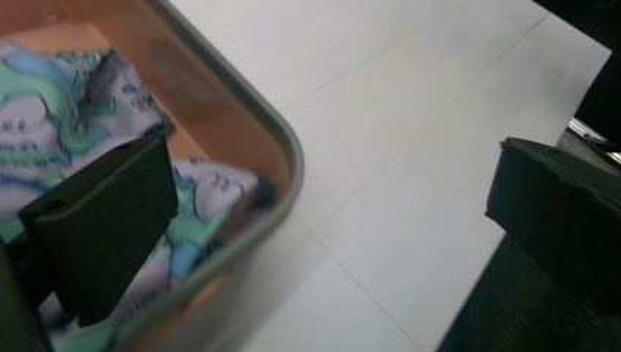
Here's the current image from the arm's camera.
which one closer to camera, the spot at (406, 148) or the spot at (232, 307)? That would be the spot at (232, 307).
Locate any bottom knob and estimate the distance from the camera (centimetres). I can't find the bottom knob in this picture.
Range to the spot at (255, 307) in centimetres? Looks like 18.3 centimeters.
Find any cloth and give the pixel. (44, 125)
